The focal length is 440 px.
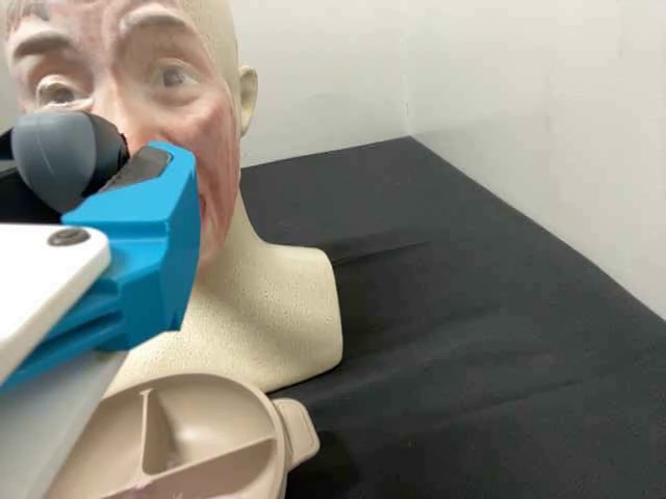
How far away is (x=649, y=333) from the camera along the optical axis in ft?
1.169

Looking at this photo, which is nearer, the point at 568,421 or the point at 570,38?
the point at 568,421

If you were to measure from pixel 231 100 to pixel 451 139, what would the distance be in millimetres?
541

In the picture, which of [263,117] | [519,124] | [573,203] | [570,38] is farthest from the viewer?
[263,117]

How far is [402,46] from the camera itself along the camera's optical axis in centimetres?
90.2

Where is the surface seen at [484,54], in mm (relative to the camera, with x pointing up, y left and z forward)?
(252, -193, 602)

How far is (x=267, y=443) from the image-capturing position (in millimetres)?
278

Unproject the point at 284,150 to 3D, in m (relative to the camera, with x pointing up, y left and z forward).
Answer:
(0.205, 0.121, 0.980)

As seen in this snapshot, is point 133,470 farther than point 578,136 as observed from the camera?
No

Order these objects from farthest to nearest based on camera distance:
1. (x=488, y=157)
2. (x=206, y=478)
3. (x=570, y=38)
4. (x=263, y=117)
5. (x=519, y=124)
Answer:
(x=263, y=117) > (x=488, y=157) > (x=519, y=124) > (x=570, y=38) > (x=206, y=478)

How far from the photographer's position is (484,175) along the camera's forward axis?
65.7 centimetres

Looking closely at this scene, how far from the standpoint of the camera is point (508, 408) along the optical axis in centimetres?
31.8

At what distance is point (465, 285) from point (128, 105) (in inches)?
13.42

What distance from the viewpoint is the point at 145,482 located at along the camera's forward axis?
0.865 ft

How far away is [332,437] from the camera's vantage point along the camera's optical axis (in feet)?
1.054

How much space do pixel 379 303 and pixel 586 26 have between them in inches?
12.58

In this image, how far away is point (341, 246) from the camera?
0.571m

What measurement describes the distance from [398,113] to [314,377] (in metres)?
0.718

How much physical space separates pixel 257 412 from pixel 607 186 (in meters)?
0.366

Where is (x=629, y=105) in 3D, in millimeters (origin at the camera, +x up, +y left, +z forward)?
(116, -243, 381)

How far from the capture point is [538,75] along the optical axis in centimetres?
49.5

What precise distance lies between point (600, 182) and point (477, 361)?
0.215 metres

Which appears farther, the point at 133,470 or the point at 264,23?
the point at 264,23
